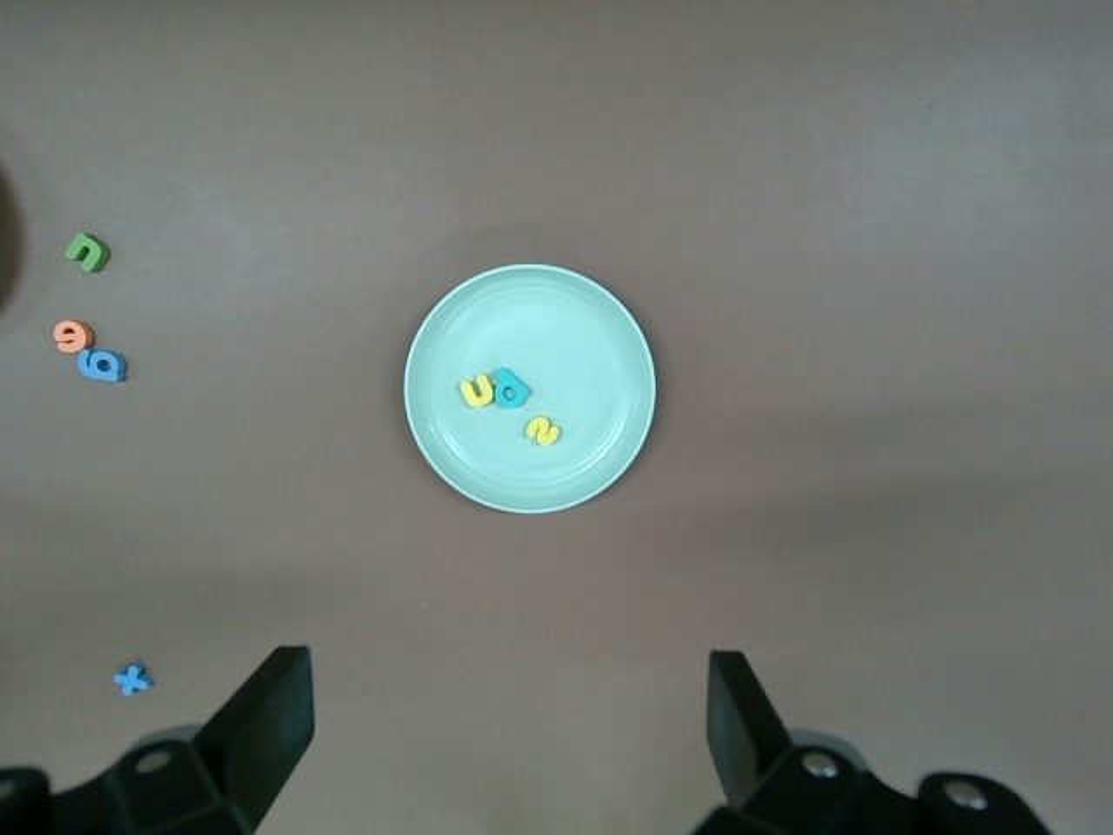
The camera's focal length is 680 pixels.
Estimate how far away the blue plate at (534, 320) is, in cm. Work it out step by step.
Real span ≈ 19.7 cm
Edges: (406, 388), (654, 388)
Apparent span = 654 - 406 = 248 px
Distance from the camera = focal length × real span / apparent span = 680 × 19.7 / 248 = 54.0 cm
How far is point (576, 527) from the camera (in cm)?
57.8
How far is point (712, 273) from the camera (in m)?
0.540
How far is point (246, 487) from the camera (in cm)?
57.3
